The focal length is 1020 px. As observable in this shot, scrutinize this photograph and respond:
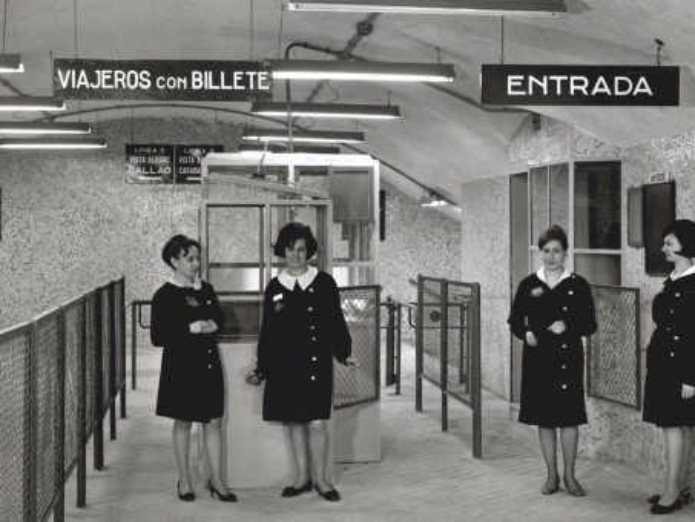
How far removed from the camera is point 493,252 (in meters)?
10.9

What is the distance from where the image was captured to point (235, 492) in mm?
6489

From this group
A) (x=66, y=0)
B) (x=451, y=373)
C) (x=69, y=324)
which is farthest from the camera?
(x=451, y=373)

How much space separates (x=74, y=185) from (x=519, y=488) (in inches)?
454

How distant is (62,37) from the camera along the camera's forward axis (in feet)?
31.3

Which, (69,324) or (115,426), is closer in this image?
(69,324)

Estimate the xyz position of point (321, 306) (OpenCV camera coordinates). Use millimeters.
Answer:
(-158, 274, 6190)

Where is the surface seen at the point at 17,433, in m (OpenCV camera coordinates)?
(-1.25, 0.65, 3.88)

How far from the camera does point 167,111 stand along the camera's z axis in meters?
16.3

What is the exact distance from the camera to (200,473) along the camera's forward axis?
6.67 m

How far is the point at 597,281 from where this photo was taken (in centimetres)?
790

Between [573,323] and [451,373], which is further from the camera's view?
[451,373]

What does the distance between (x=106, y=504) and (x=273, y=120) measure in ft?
33.2

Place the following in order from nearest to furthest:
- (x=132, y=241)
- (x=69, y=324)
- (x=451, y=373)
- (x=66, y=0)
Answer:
(x=69, y=324), (x=66, y=0), (x=451, y=373), (x=132, y=241)

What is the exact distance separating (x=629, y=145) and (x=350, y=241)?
8.30ft

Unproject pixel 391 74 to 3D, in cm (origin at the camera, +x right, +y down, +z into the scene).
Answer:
(30, -127, 696)

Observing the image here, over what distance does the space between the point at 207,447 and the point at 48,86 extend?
7381 mm

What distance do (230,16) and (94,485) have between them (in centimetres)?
429

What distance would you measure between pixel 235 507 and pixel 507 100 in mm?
2891

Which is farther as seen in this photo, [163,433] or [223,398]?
[163,433]

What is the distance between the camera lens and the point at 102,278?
53.7 feet

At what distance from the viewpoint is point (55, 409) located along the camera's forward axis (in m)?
4.77

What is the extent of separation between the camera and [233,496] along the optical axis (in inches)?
245
